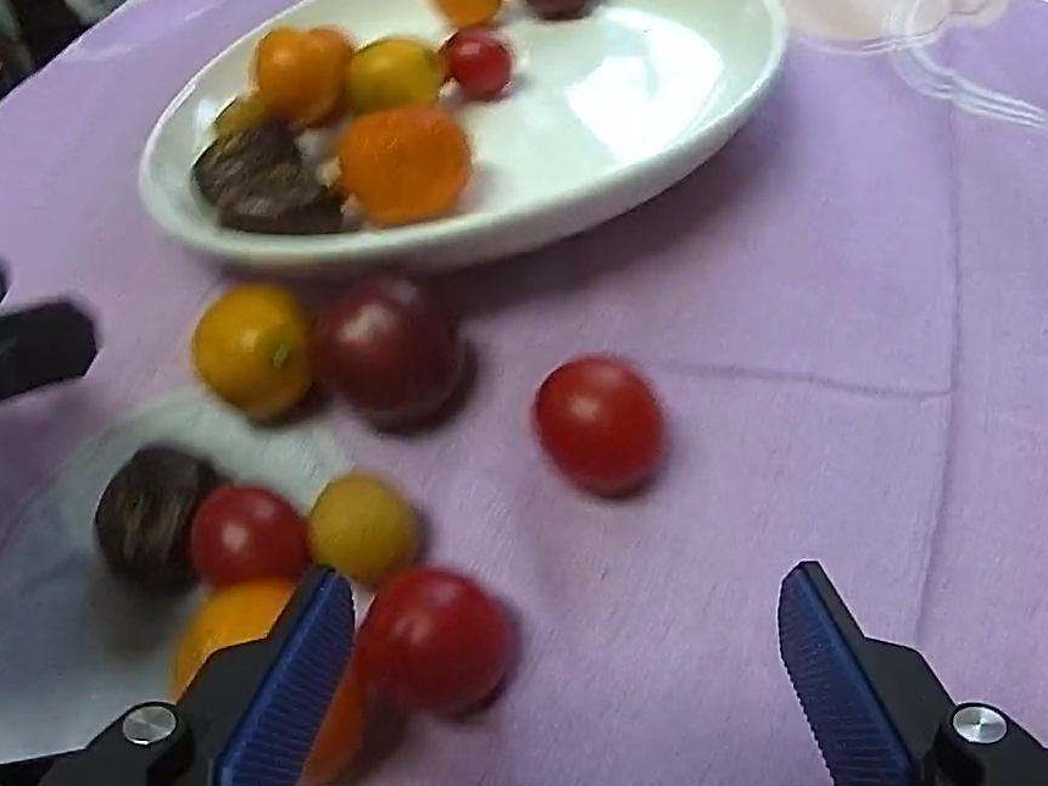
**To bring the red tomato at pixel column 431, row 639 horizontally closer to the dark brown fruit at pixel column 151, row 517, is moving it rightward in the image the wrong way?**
yes

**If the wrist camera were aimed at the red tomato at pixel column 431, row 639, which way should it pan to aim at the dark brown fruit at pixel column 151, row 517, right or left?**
left

